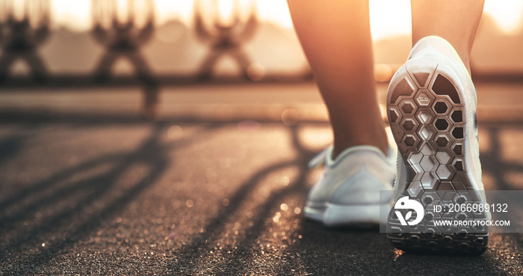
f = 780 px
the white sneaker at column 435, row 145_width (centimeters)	8.2
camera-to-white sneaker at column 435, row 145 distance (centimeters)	81.2
